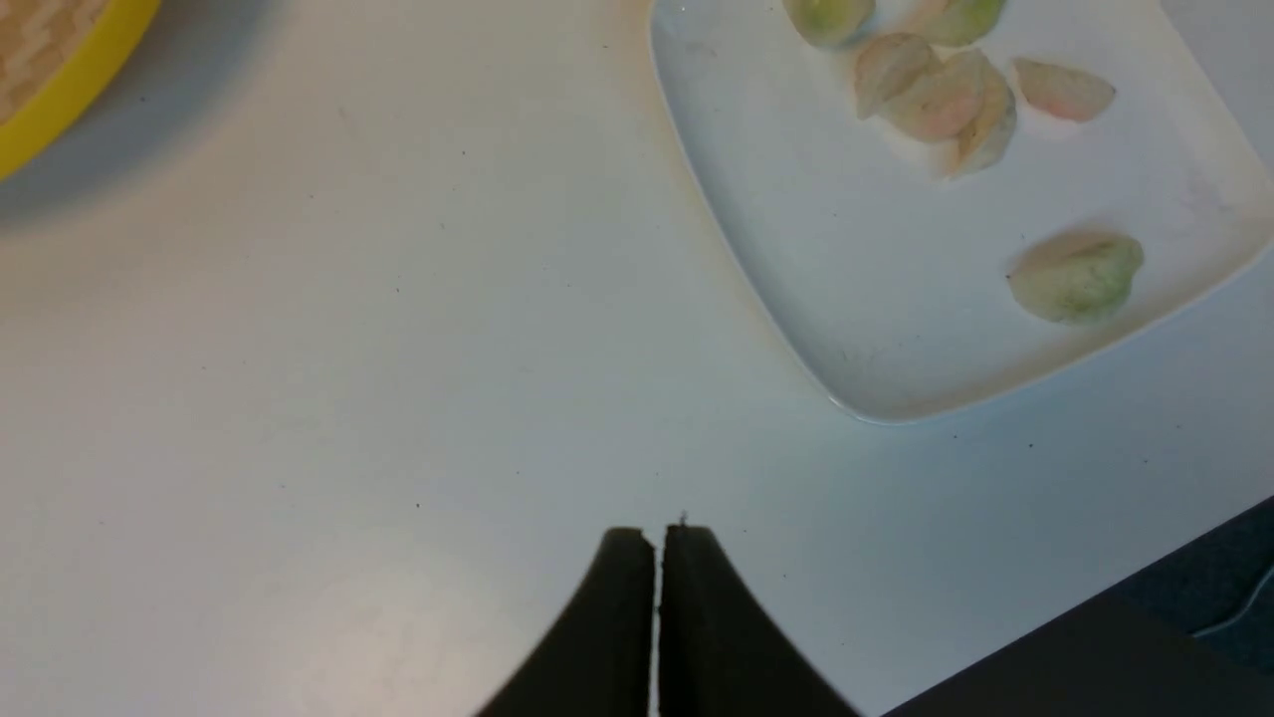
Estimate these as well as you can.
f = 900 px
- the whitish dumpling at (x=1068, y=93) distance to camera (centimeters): 42
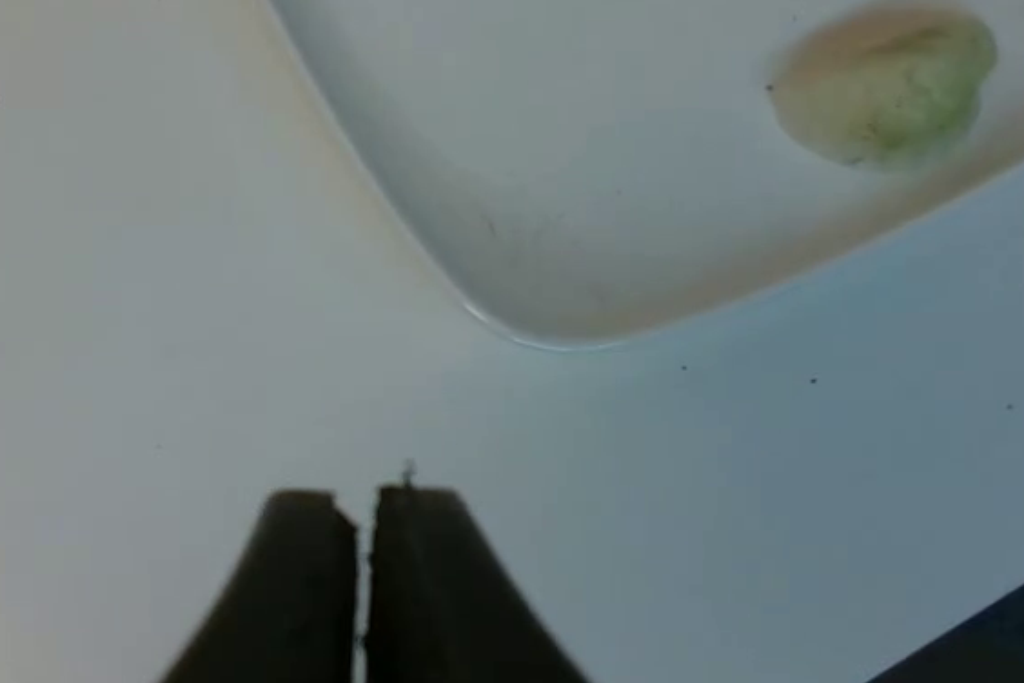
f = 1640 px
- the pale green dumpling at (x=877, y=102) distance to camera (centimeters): 41
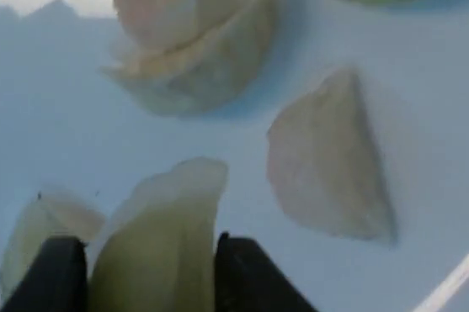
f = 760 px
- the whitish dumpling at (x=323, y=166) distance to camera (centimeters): 21
